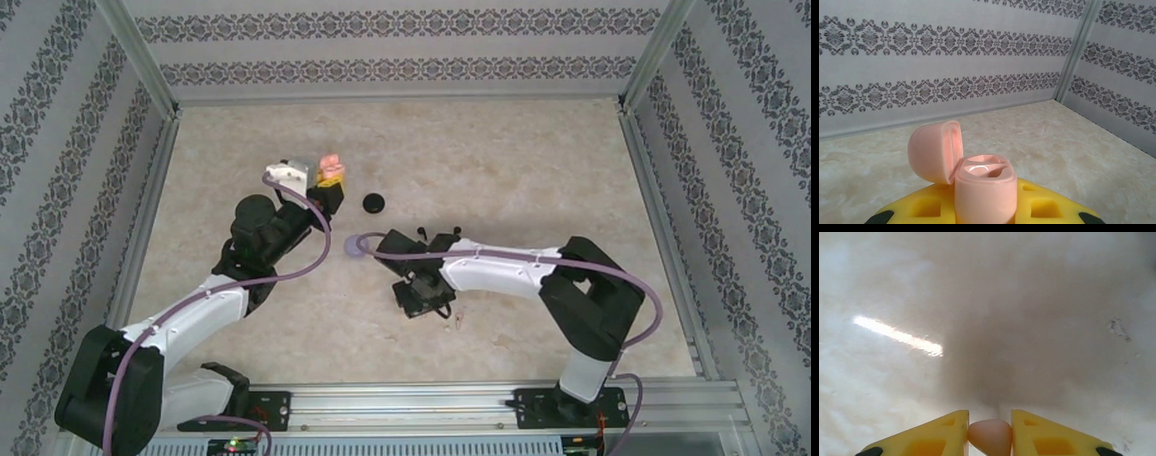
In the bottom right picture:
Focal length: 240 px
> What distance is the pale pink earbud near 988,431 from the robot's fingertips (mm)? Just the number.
5
